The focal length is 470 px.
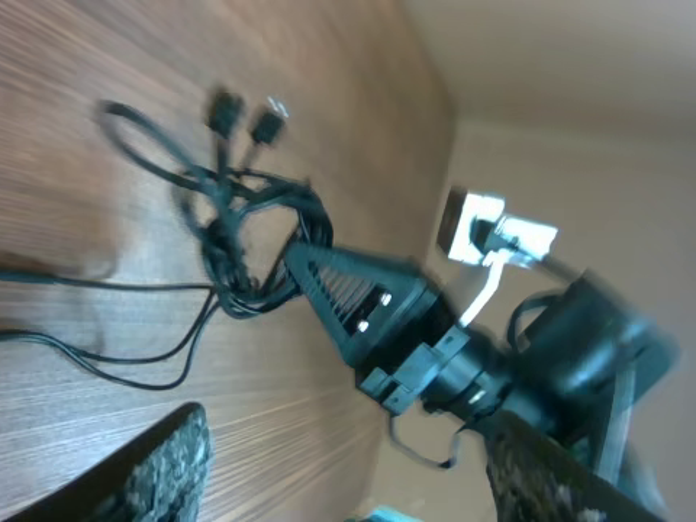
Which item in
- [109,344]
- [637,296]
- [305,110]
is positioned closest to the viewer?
[109,344]

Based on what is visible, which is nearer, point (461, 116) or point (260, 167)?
point (260, 167)

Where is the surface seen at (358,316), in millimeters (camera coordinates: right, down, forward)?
(6, 32, 270)

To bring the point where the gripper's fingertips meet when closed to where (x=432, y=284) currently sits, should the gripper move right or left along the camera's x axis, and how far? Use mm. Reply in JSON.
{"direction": "right", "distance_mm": 48}

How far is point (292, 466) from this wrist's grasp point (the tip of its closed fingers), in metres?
0.531

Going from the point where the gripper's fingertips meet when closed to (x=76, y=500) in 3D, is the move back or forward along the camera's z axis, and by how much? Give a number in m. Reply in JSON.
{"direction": "back", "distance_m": 0.037}

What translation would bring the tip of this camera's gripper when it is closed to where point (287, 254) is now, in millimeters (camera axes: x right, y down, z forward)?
(-35, -38, 174)

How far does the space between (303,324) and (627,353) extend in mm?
336

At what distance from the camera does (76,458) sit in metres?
0.301

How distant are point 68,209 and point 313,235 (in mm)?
137

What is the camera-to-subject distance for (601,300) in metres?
0.267

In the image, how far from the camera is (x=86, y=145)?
0.264 m

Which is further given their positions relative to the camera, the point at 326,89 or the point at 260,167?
the point at 326,89

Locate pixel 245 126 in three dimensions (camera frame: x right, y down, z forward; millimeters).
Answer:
(-82, -107, 377)

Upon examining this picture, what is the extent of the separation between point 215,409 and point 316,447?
25.3 cm

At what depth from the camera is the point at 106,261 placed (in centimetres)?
29.1

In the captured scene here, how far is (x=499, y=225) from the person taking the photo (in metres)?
0.254

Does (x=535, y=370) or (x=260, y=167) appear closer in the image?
(x=535, y=370)

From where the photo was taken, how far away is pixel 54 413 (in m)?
0.282

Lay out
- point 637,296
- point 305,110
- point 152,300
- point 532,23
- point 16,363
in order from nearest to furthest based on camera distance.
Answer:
point 16,363 → point 152,300 → point 305,110 → point 532,23 → point 637,296

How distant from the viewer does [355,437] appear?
0.753m

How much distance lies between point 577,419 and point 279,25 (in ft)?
1.192

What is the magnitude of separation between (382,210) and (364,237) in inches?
2.27

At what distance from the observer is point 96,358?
30.0 cm

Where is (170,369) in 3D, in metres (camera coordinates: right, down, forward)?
(-0.135, 0.082, 0.358)

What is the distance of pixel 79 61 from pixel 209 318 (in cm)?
20.6

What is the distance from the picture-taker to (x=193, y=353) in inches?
14.84
